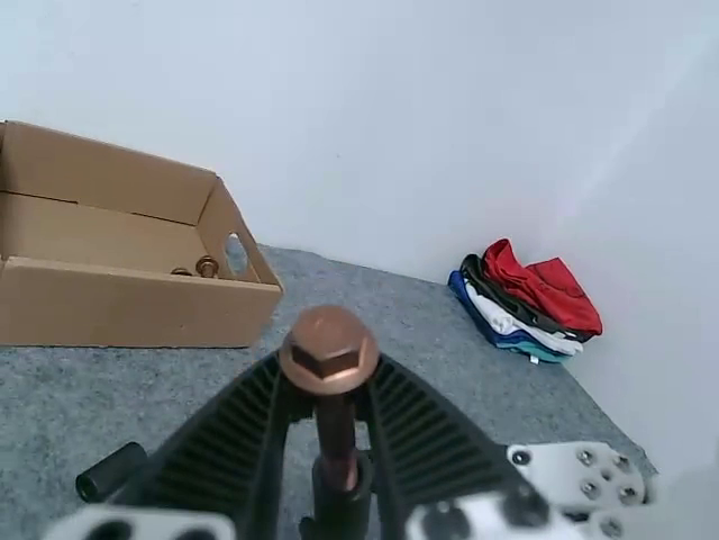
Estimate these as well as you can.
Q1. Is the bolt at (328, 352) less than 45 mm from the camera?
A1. no

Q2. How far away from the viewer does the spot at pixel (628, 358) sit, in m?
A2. approx. 0.700 m

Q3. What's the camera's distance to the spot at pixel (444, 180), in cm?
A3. approx. 66.7 cm

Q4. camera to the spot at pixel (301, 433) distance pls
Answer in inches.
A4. approx. 15.3 in

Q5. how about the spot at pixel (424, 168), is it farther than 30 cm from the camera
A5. yes

